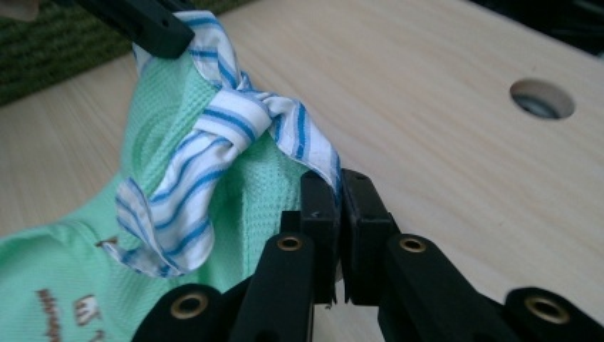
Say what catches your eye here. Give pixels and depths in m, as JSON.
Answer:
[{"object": "striped fabric", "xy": [314, 146], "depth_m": 0.096}]

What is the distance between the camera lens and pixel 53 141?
0.825 feet

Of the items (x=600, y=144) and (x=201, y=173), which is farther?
(x=600, y=144)

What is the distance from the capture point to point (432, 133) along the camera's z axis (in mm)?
241

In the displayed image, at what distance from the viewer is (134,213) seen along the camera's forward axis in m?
0.10

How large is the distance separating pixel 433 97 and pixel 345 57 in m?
0.09

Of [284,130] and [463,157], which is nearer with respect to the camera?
[284,130]

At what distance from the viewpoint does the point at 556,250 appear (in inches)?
7.43

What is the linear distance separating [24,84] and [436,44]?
38.3cm

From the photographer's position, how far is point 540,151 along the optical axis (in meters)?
0.23

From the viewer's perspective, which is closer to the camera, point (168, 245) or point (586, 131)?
point (168, 245)

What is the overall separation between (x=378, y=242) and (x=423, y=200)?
153 mm

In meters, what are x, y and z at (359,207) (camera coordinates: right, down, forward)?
(0.015, 0.009, 0.078)

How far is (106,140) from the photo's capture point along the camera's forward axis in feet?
0.82

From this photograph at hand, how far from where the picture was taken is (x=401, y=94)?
0.27 meters

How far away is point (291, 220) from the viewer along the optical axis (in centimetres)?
8.4

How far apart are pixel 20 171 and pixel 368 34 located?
0.33 m

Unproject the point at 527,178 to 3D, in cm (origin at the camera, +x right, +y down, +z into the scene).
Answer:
(15.9, 0.6, 21.7)
